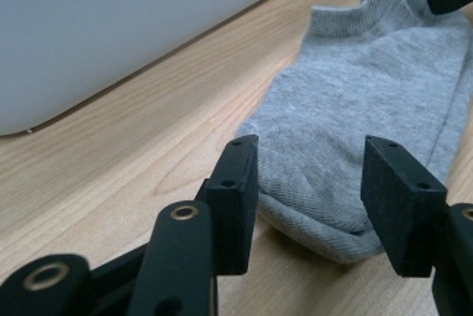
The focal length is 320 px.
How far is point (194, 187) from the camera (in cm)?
12.8
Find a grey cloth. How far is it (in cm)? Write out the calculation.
Pixel: (380, 78)
Edges: (291, 66), (450, 165)
Apparent span = √((450 − 291)² + (165 − 66)²) = 187 px
Physical span ≈ 8.5 cm
Depth = focal length × physical span / apparent span = 320 × 8.5 / 187 = 14.5 cm
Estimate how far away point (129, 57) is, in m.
0.16
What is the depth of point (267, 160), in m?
0.11
